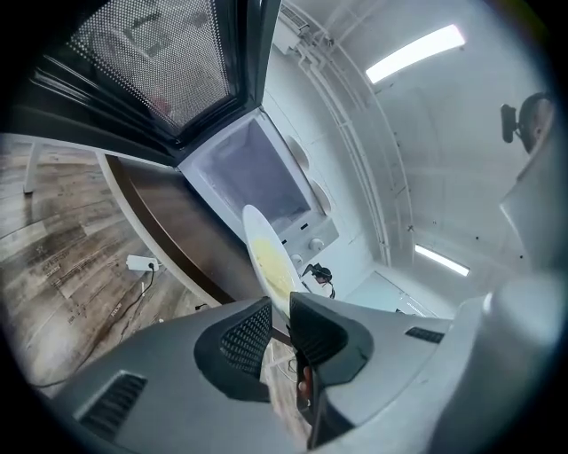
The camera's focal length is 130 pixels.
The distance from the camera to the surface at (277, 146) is 28.9cm.
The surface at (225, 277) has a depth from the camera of 20.5cm.
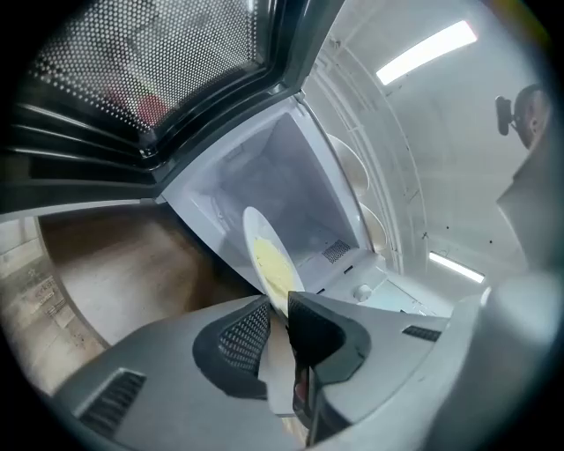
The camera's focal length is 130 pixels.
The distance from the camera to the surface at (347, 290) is 24.5cm.
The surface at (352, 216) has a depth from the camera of 22.1cm.
